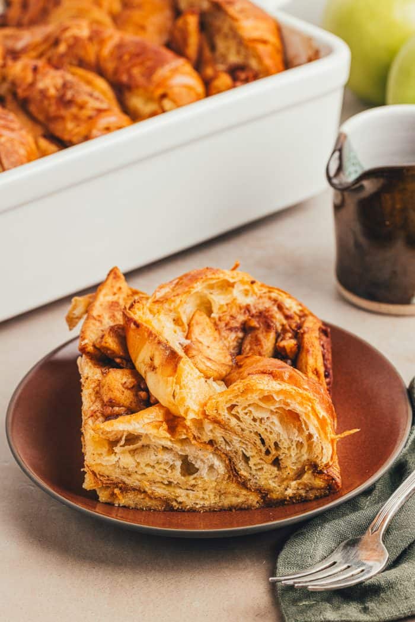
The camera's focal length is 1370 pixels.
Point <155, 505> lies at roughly 59.5 centimeters from the camera.
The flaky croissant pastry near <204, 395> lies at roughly 59.2 centimeters from the camera.
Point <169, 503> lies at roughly 59.5 centimeters from the camera.
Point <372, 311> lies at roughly 78.0 centimeters from the camera.
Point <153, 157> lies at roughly 77.5 centimeters from the camera.
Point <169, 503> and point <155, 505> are 0.6 centimeters apart.
